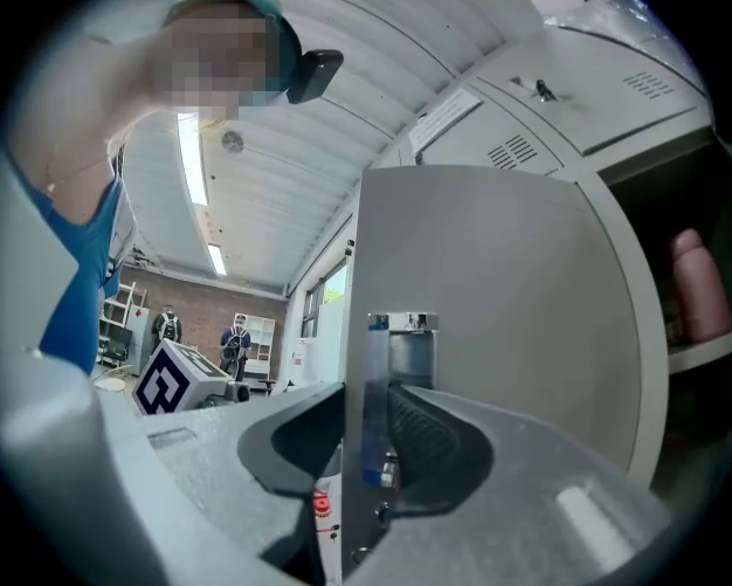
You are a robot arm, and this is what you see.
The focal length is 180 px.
Operator: What's the range from the camera to point x=283, y=318?
Robot: 4.54 meters.
Operator: Along the viewing direction, how far away is point x=457, y=325?
Robot: 0.11 meters.
Operator: Let me know the depth of point x=250, y=268.
Robot: 3.72 meters.
Operator: how far past point x=311, y=212 is point x=260, y=366, depth-wise
Robot: 1.56 meters.
Operator: Any idea how far point x=283, y=318 is from point x=260, y=366?
Robot: 1.38 meters.
Operator: Give me the depth of point x=378, y=191.
Robot: 0.13 meters.
Operator: Under 0.05 meters from the camera, point x=498, y=351? (Y/N)
Robot: N.
Operator: How long would a straight line from point x=378, y=191 to point x=250, y=268 be?
Robot: 4.52 meters.
